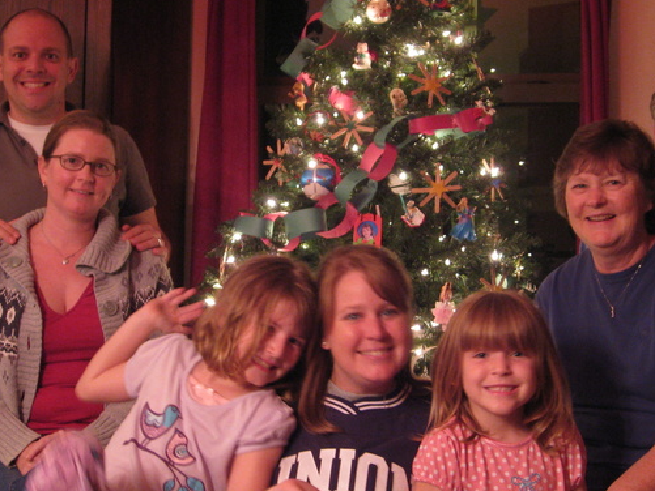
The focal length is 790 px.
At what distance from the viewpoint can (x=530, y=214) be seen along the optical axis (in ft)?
11.2

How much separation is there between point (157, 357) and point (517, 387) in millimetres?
755

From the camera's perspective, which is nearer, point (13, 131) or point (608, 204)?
point (608, 204)

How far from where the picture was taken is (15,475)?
192 cm

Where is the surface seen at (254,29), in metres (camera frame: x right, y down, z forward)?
(-0.32, -0.94, 3.43)

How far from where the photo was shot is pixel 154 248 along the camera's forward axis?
2.26m

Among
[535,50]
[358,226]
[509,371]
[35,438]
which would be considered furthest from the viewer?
[535,50]

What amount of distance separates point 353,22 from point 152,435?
1605mm

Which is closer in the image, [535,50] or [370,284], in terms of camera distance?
[370,284]

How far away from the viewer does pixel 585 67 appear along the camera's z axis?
3.13 metres

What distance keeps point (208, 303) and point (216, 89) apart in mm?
1203

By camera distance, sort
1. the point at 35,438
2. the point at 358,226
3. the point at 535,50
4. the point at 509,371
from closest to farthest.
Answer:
the point at 509,371
the point at 35,438
the point at 358,226
the point at 535,50

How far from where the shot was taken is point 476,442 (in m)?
1.49

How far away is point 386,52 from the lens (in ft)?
8.52

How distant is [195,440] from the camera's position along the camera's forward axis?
1569 millimetres

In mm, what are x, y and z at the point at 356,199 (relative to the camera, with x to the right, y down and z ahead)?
(93, -149, 2520)

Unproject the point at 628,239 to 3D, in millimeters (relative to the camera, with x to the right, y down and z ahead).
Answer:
(640, -13, 1642)

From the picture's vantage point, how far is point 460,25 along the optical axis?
264 centimetres

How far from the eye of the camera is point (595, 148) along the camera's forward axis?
1671 millimetres

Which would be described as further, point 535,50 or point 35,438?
point 535,50

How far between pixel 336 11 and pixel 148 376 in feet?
4.99

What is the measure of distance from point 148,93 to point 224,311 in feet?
6.21

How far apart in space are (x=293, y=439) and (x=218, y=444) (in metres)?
0.14
